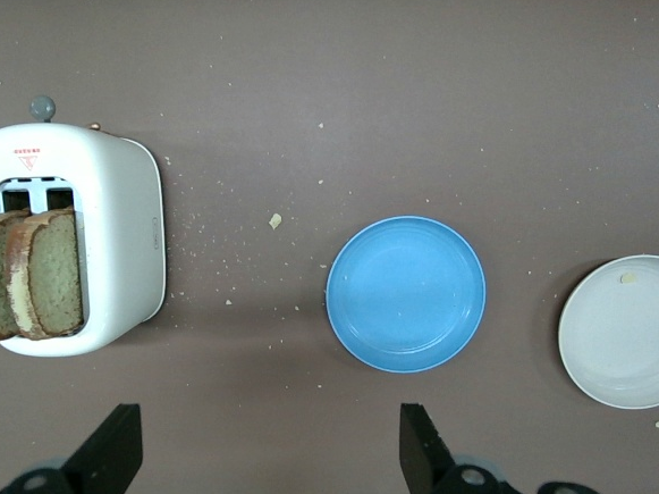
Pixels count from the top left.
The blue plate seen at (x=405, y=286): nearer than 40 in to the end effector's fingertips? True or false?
True

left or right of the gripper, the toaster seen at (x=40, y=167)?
Left

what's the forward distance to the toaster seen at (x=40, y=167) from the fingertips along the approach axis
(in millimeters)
245 mm

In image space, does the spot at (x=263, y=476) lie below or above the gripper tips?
Below

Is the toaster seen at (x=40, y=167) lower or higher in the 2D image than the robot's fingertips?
Higher

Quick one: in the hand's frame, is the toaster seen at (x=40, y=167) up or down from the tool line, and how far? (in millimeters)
Up: 114 mm

